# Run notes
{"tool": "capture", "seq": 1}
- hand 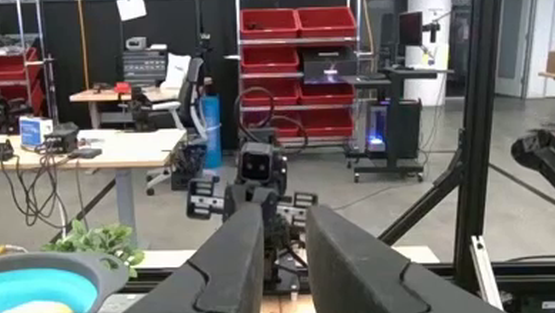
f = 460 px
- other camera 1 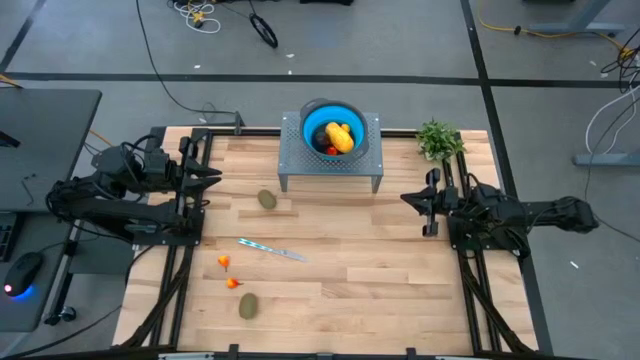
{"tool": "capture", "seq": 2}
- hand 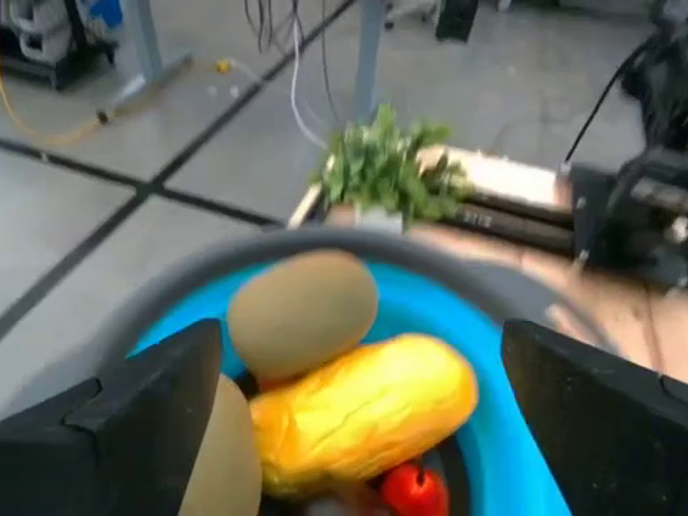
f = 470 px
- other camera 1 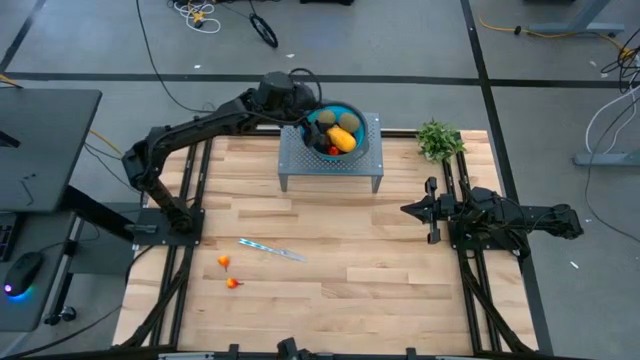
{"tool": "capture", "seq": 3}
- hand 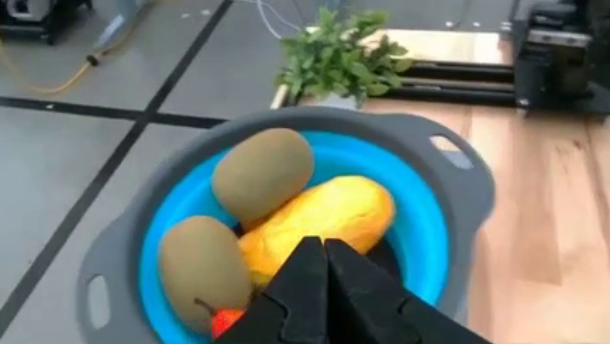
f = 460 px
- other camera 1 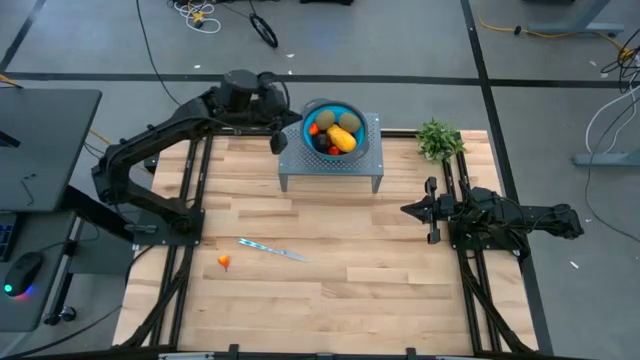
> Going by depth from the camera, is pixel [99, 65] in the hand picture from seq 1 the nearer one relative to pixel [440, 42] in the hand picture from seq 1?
no
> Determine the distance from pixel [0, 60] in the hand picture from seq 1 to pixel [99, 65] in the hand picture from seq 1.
about 98 cm
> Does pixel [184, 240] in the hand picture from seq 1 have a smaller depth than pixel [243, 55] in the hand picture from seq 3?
no
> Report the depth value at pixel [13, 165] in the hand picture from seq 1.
about 199 cm
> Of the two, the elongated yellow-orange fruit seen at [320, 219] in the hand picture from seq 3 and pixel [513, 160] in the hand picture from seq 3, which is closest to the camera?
the elongated yellow-orange fruit seen at [320, 219] in the hand picture from seq 3
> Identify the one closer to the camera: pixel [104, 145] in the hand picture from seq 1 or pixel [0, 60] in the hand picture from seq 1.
pixel [104, 145] in the hand picture from seq 1
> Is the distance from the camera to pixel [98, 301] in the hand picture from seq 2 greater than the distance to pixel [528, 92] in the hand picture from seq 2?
no
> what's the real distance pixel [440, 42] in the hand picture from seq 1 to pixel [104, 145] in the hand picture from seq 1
about 312 cm
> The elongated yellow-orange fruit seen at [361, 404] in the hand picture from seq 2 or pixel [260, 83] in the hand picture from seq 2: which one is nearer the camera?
the elongated yellow-orange fruit seen at [361, 404] in the hand picture from seq 2
